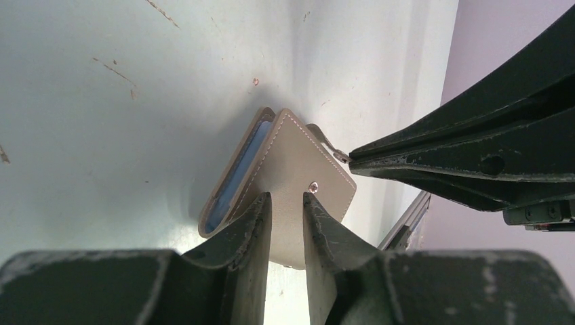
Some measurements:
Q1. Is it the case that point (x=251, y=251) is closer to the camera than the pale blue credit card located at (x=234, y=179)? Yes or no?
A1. Yes

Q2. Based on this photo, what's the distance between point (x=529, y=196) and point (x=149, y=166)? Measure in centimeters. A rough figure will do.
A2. roughly 16 cm

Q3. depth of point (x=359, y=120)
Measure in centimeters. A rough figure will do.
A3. Point (x=359, y=120) sits about 27 cm away.

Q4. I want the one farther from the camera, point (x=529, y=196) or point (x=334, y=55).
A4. Point (x=334, y=55), by depth.

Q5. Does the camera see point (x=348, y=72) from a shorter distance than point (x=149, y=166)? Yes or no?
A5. No

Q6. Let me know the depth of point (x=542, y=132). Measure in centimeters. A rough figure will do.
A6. Somewhere near 9 cm.

